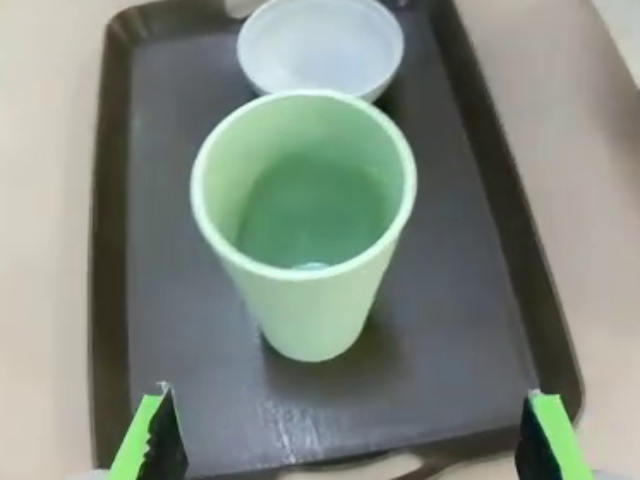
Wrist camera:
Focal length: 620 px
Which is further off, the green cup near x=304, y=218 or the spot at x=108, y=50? the spot at x=108, y=50
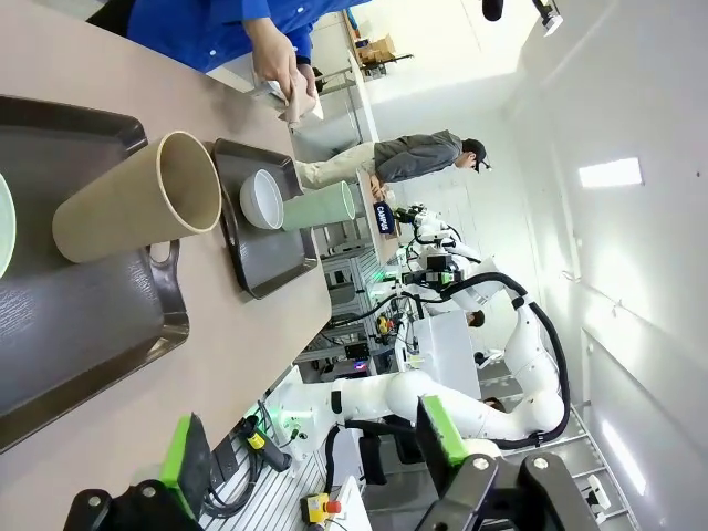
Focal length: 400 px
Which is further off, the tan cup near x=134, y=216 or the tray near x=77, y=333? the tray
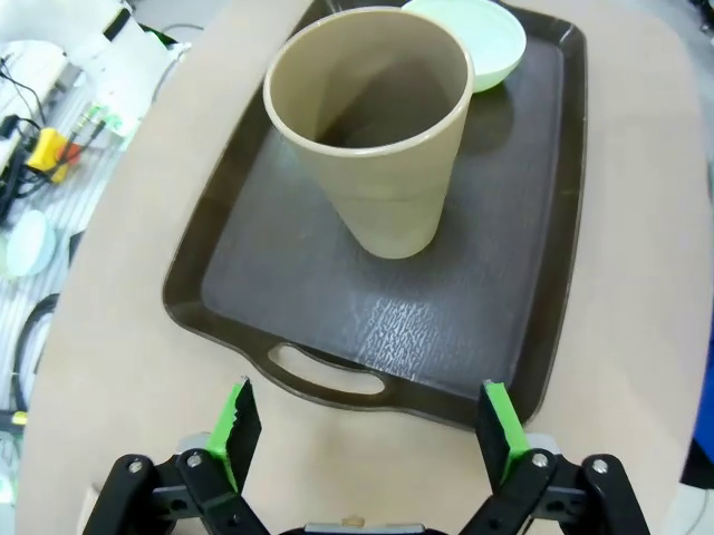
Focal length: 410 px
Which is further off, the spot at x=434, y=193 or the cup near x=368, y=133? the cup near x=368, y=133
